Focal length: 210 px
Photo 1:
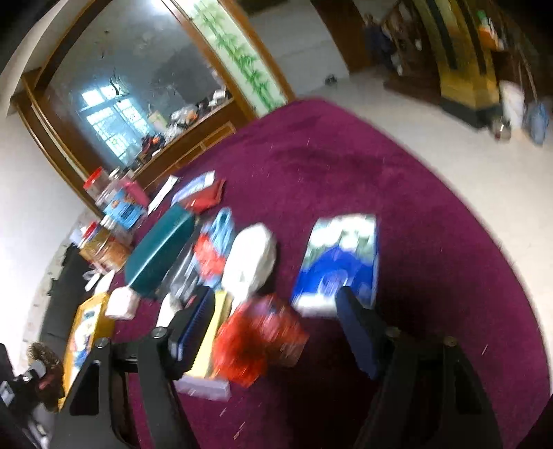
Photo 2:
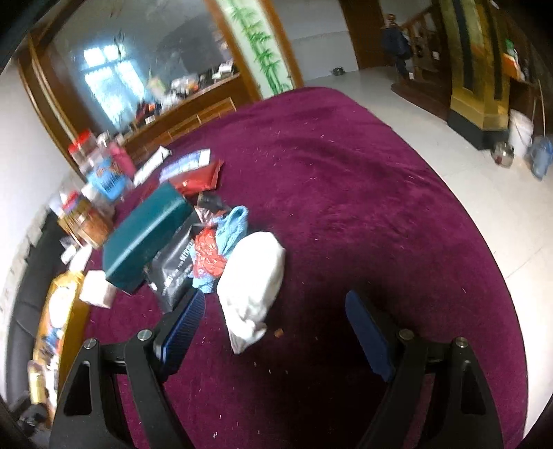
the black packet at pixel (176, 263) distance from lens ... 7.4 inches
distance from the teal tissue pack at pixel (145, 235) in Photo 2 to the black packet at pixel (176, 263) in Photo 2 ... 2.4 inches
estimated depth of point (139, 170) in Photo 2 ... 21.4 inches
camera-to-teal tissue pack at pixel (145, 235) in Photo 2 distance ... 8.3 inches
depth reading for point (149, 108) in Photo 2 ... 36.9 inches
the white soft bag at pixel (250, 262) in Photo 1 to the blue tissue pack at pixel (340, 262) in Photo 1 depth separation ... 1.1 inches
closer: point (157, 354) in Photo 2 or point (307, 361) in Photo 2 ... point (157, 354) in Photo 2
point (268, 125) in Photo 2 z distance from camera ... 15.9 inches
